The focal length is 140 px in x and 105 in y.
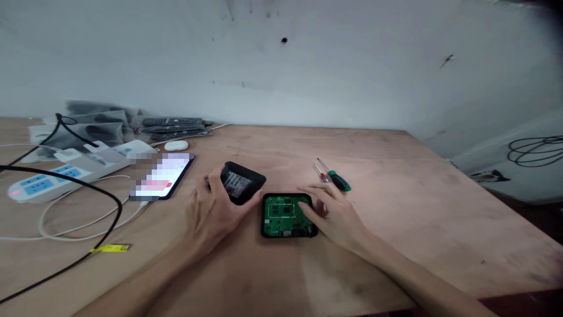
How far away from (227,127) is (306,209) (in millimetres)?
459

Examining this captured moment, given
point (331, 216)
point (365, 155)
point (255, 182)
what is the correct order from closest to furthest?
point (331, 216)
point (255, 182)
point (365, 155)

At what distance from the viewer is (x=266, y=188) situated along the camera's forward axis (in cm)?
33.6

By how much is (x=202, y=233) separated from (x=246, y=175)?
14.5 cm

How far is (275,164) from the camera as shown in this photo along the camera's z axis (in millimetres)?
403

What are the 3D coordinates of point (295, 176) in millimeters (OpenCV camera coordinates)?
(39, 61, 377)

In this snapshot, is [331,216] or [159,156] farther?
[159,156]

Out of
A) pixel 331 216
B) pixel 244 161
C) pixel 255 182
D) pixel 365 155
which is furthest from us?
pixel 365 155

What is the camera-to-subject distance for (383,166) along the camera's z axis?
1.464 ft

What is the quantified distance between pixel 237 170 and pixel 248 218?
0.132 m

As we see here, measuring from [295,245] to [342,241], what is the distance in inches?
3.43

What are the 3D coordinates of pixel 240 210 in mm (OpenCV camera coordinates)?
(-74, 124, 253)

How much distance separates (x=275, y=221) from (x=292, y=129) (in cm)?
41.9

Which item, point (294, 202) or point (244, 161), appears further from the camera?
point (244, 161)

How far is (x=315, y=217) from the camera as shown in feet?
0.831

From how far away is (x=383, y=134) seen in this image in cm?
59.3

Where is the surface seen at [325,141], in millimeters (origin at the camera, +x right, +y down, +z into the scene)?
(164, -89, 509)

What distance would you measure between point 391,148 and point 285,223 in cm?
52.8

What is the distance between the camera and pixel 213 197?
9.20 inches

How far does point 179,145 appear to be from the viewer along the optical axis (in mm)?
398

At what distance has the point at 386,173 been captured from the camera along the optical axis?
422 millimetres

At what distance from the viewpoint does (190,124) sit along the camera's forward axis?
45.6 cm
